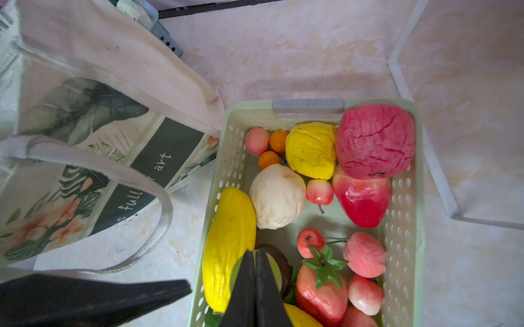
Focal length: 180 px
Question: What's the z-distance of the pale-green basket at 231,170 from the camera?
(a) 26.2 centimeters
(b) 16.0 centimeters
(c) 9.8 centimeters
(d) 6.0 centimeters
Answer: a

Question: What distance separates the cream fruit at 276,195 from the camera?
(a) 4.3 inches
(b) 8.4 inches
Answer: b

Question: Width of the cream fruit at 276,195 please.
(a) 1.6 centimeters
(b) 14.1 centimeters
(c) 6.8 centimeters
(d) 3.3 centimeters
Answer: c

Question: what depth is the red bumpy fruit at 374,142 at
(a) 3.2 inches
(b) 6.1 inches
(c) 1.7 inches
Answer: b

